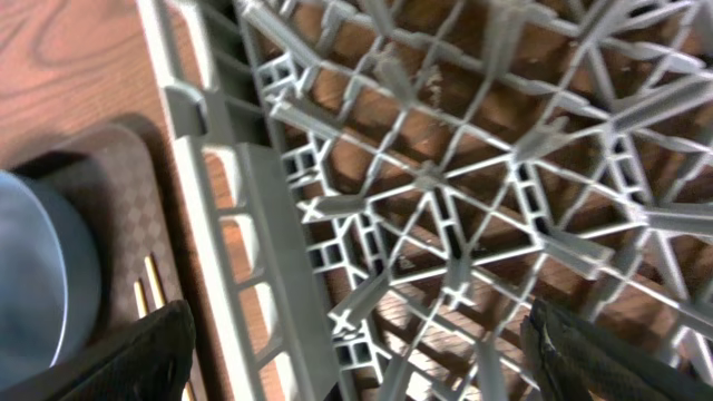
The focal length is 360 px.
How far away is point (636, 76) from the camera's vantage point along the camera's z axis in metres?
0.198

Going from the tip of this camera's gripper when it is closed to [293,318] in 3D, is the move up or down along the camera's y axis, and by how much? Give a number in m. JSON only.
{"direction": "down", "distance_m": 0.035}

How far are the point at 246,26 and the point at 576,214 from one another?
253 millimetres

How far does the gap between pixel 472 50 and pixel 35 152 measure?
403mm

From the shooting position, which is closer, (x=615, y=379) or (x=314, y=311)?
(x=615, y=379)

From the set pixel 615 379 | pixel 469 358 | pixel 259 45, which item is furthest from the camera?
pixel 259 45

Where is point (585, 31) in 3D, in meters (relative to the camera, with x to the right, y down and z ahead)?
(0.130, -0.093, 0.200)

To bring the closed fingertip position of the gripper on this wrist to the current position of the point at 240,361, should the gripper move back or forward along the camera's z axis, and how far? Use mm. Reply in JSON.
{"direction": "forward", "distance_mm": 72}

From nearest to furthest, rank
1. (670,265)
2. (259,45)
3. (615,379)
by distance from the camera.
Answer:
(615,379)
(670,265)
(259,45)

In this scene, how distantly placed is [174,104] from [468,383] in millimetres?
234

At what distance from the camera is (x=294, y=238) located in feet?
0.789

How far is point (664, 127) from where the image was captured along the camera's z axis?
0.194m

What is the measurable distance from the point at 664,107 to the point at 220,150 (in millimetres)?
214

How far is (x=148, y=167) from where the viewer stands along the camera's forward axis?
302 mm

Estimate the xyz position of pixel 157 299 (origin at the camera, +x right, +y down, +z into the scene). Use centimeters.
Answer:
(-16.3, 8.3, 29.9)

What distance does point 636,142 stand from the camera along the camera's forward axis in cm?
19.9

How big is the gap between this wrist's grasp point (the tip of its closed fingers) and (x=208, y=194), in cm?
11.6

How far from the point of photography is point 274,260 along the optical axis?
0.213 metres

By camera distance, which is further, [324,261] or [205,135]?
[324,261]

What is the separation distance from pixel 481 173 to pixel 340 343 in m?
0.143

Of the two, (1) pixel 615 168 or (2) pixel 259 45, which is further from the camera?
(2) pixel 259 45

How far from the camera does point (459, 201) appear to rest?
0.734 feet

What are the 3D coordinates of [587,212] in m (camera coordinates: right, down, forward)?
(0.134, 0.008, 0.205)

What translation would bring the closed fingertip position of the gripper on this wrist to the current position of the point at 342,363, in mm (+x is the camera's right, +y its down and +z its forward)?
(-7, 76, 148)

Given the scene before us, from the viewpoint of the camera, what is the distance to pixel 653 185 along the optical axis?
19.6 centimetres

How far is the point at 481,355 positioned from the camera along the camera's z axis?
199mm

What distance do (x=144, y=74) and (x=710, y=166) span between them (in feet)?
1.299
